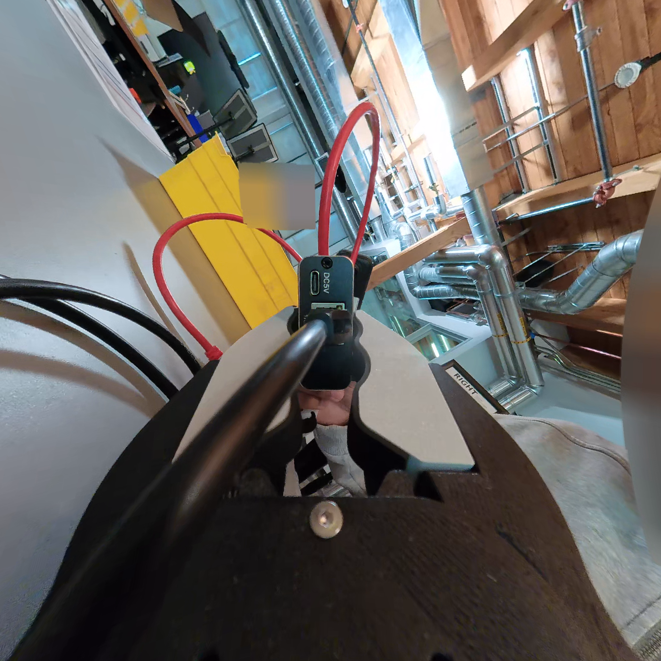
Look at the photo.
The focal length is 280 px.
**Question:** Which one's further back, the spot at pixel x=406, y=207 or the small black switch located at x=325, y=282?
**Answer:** the spot at pixel x=406, y=207

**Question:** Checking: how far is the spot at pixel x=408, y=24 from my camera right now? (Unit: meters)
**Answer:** 2.150 meters

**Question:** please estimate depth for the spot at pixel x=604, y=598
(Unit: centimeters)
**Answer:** 19.8 centimeters

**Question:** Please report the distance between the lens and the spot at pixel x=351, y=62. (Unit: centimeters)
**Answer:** 448.4 centimeters

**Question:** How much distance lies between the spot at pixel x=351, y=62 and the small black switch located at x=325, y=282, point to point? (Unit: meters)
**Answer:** 6.153 meters

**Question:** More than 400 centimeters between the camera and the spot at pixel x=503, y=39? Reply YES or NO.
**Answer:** NO

